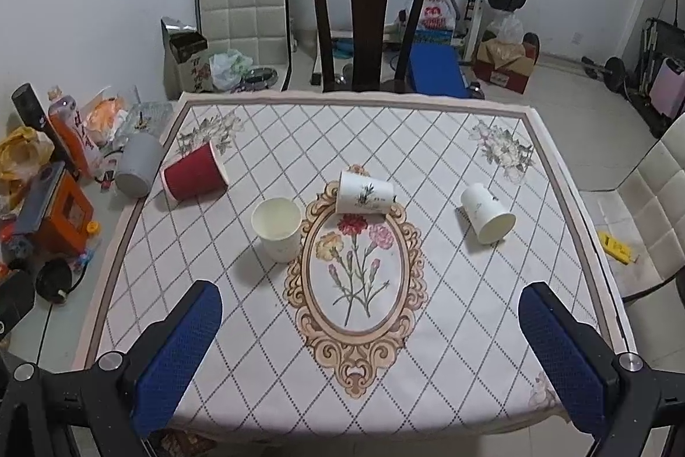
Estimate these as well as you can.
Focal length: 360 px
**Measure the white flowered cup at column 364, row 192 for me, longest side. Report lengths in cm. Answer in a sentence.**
The estimate for the length of the white flowered cup at column 364, row 192 is 9.6cm.

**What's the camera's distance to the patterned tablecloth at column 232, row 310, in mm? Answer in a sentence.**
From where the picture was taken, the patterned tablecloth at column 232, row 310 is about 491mm away.

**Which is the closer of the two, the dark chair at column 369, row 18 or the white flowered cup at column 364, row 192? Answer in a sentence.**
Checking the dark chair at column 369, row 18 against the white flowered cup at column 364, row 192, the one with less depth is the white flowered cup.

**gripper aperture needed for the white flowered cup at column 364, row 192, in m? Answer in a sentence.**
Measured across, the white flowered cup at column 364, row 192 comes to 0.065m.

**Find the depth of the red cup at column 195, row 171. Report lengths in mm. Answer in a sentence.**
The red cup at column 195, row 171 lies at roughly 583mm from the camera.

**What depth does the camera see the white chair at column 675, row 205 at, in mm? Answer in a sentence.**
The white chair at column 675, row 205 is at a depth of 845mm.

